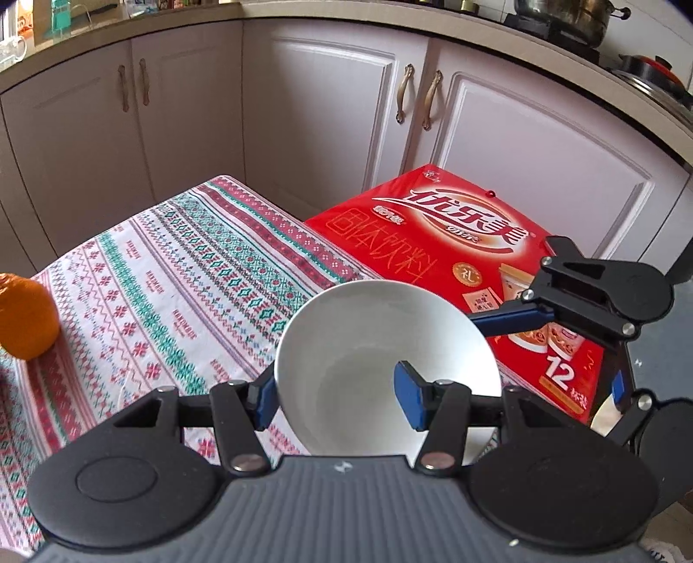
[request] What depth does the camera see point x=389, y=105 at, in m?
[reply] 0.646 m
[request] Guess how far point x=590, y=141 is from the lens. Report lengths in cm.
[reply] 42.1 cm
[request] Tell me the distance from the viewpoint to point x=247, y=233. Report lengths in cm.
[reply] 36.5 cm
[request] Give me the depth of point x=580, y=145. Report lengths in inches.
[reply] 17.3 in
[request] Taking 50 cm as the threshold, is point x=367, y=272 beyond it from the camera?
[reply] no
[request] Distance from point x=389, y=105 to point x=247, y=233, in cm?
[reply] 50.3 cm
